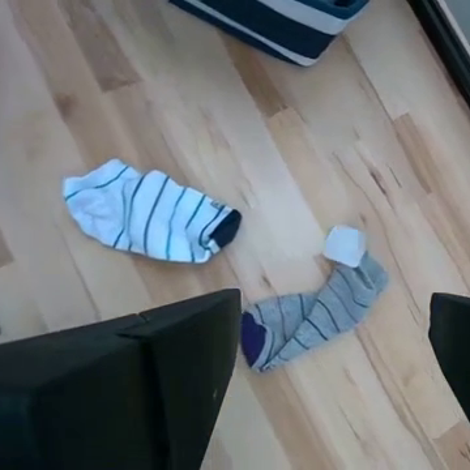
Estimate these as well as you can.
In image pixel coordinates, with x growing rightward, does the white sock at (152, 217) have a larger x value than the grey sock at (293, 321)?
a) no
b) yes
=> a) no
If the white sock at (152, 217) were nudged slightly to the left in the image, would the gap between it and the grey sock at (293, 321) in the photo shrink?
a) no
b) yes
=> a) no
